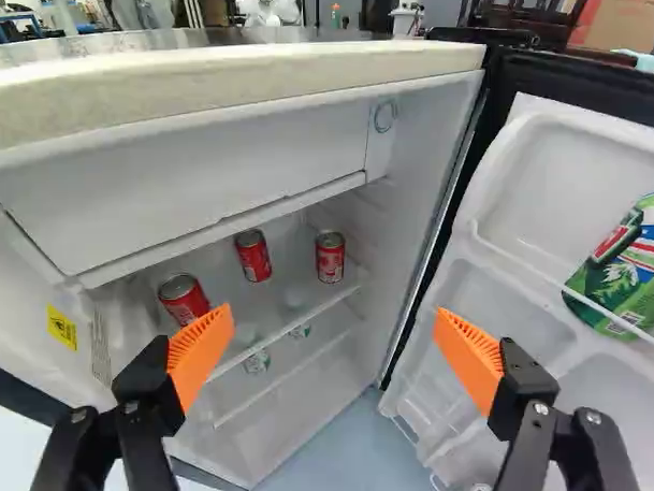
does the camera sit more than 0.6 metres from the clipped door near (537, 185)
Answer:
No.
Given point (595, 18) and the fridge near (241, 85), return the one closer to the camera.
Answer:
the fridge near (241, 85)
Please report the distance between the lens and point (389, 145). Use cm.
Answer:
Roughly 36.4 centimetres.
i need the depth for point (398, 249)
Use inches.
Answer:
Roughly 17.7 inches from the viewpoint.
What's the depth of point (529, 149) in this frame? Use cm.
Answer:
Maybe 23.4 centimetres.
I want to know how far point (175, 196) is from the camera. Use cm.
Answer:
The depth is 22.4 centimetres.
